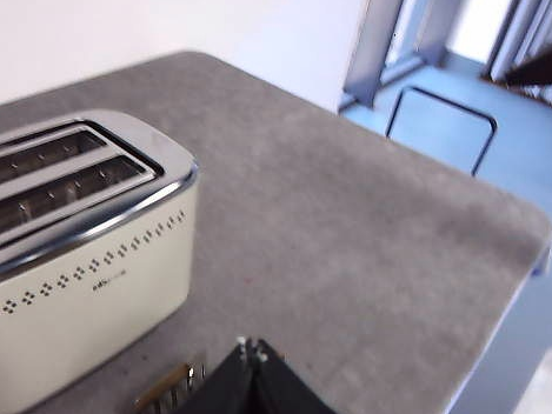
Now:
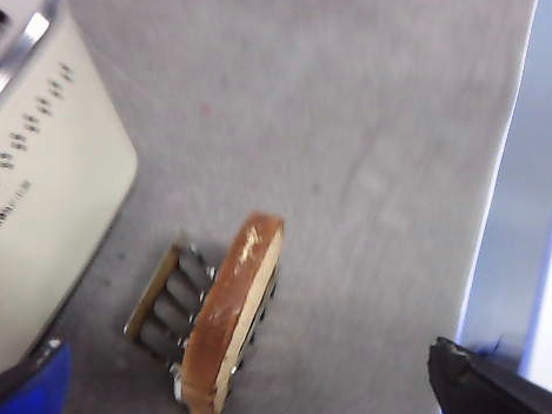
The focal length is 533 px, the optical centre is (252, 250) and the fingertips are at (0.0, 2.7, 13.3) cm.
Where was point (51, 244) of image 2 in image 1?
[111, 321]
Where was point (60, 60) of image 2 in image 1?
[181, 207]
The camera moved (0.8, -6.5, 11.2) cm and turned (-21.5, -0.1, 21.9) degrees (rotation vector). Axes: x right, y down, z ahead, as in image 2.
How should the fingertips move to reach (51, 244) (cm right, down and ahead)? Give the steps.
In image 1: (111, 321)
Lens distortion: small
Without the rotation = (111, 321) rotated by (21.5, 0.1, -21.9) degrees = (110, 171)
Shift in y = 171 - 244 = -73 px
Pixels from centre = 171 - 250 = -79 px
Depth = (focal length × move down - pixels from centre × move ahead) / shift = (533 × (-6.5) - (-79) × 11.2) / (-73) = (-3464.5 - (-884.8)) / (-73) = -2579.7 / (-73) = 35.3 cm
Right of the camera = (x - centre x) × depth / focal length = (51 - 252) × 35.3 / 533 = -13.3 cm
Down from the camera = (y - centre y) × depth / focal length = (244 - 250) × 35.3 / 533 = -0.4 cm
From the fingertips = (right, down, depth) - fingertips = (-13.3, -0.4, 35.3) - (0.0, 2.7, 13.3) = (-13.3, -3.1, 22.0) cm
If I closed now, would that point be between the fingertips? no
